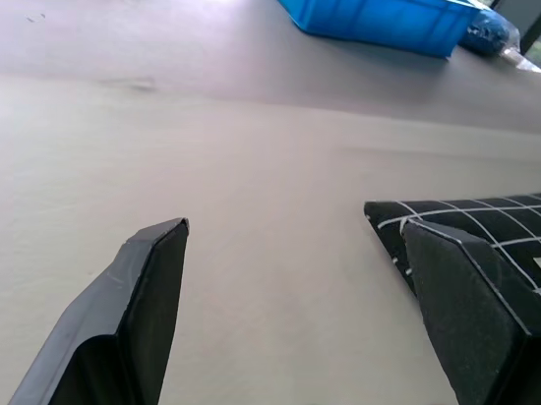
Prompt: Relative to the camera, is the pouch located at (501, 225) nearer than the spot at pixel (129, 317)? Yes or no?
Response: No.

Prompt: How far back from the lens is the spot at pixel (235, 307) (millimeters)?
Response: 183

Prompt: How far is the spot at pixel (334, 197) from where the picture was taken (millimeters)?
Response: 269

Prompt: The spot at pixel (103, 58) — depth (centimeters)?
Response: 30.2

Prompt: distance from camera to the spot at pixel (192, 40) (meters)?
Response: 0.373

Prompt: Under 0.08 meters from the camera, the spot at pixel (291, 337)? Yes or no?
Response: No.

